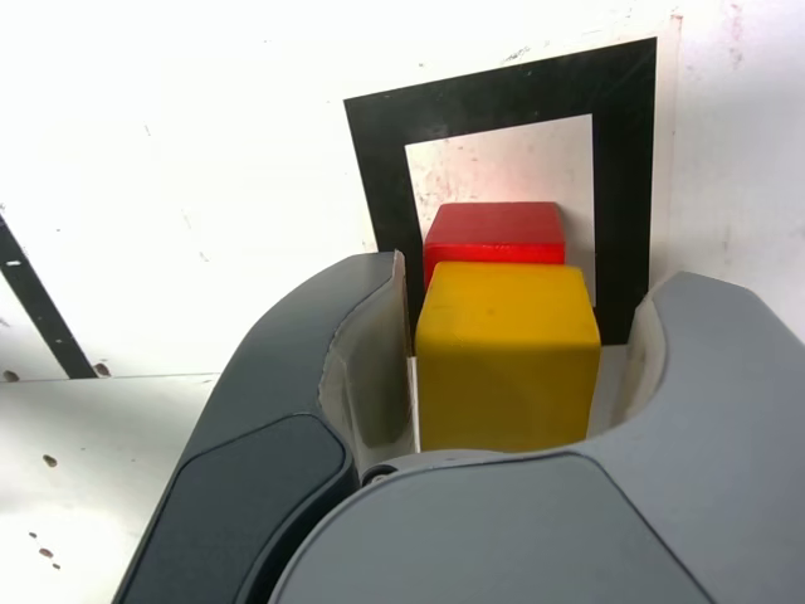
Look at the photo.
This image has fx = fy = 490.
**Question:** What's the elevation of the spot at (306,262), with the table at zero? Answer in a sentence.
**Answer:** Measured up from the table, the spot at (306,262) is at 0.0 cm.

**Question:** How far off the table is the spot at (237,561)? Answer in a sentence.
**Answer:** Measured up from the table, the spot at (237,561) is at 14.2 cm.

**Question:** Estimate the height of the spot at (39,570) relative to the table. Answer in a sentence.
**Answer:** Measured up from the table, the spot at (39,570) is at 0.0 cm.

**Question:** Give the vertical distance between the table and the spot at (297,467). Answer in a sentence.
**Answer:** Relative to the table, the height of the spot at (297,467) is 12.9 cm.

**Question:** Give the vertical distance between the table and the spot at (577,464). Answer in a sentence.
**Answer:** Relative to the table, the height of the spot at (577,464) is 12.7 cm.

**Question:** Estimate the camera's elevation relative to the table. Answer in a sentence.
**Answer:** The camera is 17.2 cm above the table.

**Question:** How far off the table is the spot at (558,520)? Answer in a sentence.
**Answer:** The spot at (558,520) is 13.5 cm above the table.

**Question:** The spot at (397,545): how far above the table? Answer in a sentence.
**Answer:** Measured up from the table, the spot at (397,545) is at 14.0 cm.

